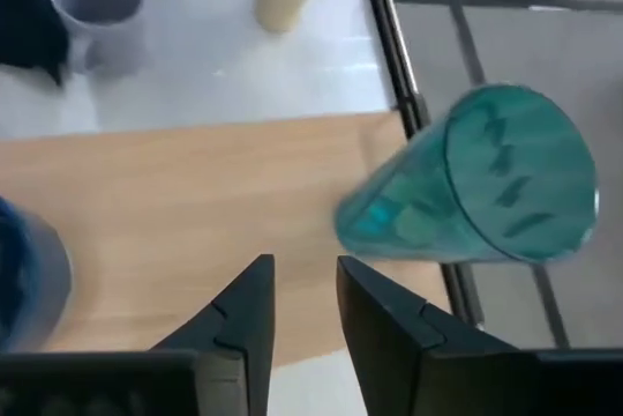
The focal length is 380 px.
<question>Compared with the spot now at the image centre, does the cup slip out of the picture earlier or later when the camera turns left?</question>
<answer>Earlier</answer>
<question>Looking at a transparency of this image from its reverse side, is the cup to the left or right?</question>
<answer>Left</answer>
